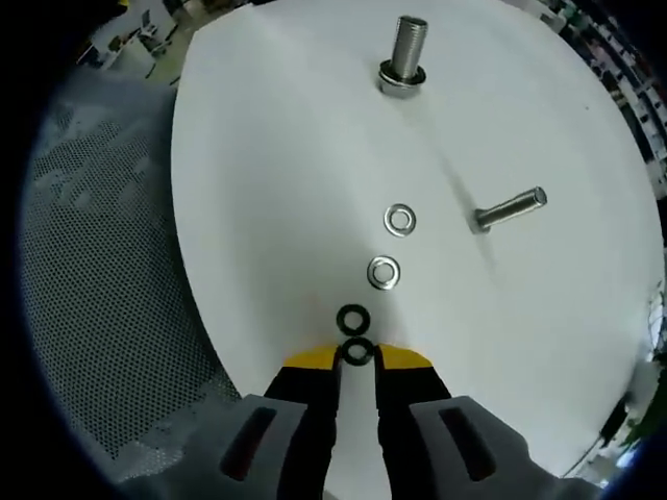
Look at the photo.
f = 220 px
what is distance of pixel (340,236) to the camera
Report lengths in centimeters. Roughly 12.6 centimeters from the viewpoint.
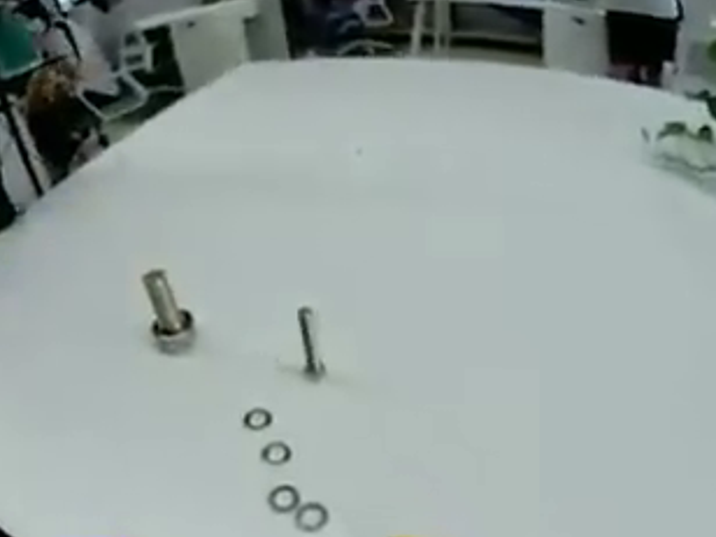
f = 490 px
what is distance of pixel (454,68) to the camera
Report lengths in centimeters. Roughly 102.6 centimeters from the viewpoint.
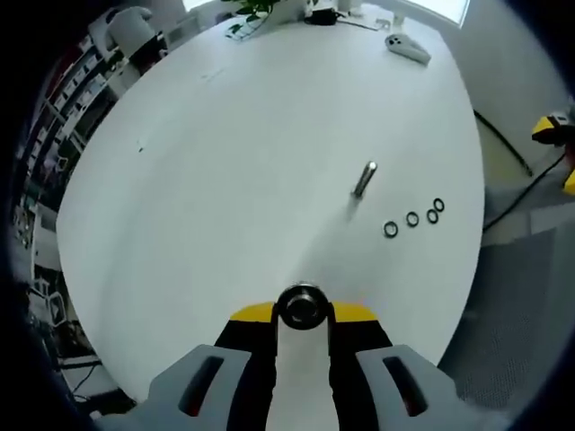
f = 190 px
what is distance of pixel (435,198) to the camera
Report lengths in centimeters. Roughly 19.7 centimeters from the viewpoint.
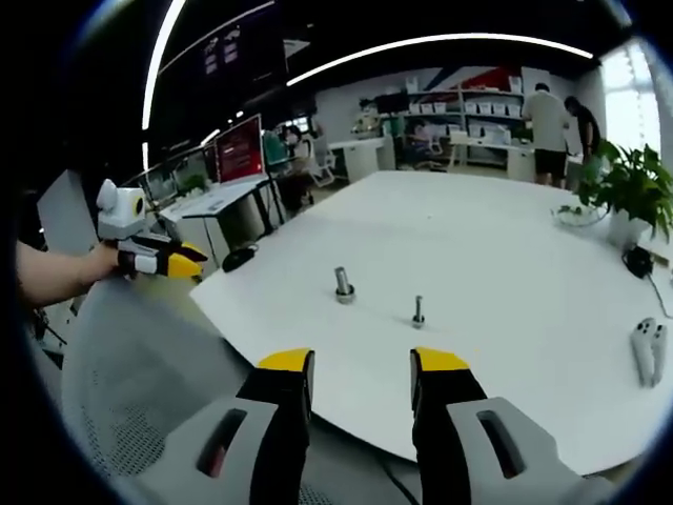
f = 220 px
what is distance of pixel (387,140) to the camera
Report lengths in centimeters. Roughly 358.9 centimeters from the viewpoint.
